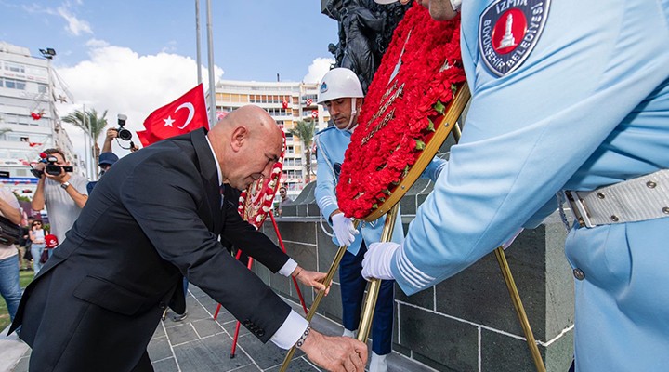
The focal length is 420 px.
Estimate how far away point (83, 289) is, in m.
1.512
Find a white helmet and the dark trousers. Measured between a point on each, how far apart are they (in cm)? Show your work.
White helmet: pixel (339, 86), depth ≈ 241.4 cm
Dark trousers: pixel (357, 298), depth ≈ 259.2 cm
Difference across the image ≈ 127.8 cm
Depth difference = 259.2 − 241.4 = 17.8 cm
Total distance = √(difference across the image² + depth difference²) = √(127.8² + 17.8²) = 129.0 cm
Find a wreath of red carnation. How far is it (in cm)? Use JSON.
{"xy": [400, 110], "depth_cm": 145.2}
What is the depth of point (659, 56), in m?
0.837
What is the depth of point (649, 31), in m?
0.830
